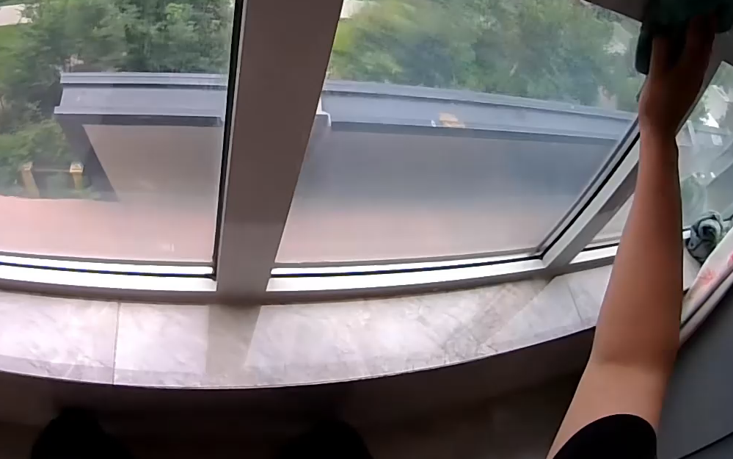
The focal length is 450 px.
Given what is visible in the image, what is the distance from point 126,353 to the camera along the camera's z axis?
1.707 feet

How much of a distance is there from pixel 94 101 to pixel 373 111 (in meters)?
0.446

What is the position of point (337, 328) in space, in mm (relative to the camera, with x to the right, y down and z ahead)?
(-37, 144, 651)

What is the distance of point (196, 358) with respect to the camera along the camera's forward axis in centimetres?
55.5

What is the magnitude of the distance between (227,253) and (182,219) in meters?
0.142

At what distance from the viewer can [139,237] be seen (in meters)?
0.573

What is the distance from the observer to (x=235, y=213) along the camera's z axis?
45.4 centimetres

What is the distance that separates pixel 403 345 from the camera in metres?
0.667

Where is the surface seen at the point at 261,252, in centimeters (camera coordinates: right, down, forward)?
(-12.5, 2.9, 53.5)

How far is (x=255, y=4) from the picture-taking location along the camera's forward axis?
0.901ft

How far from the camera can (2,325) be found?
1.525 ft

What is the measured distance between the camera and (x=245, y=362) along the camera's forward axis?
0.576 m

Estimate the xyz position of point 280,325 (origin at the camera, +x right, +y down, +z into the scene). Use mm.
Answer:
(-115, 137, 621)

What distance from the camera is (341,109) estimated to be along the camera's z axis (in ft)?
2.267
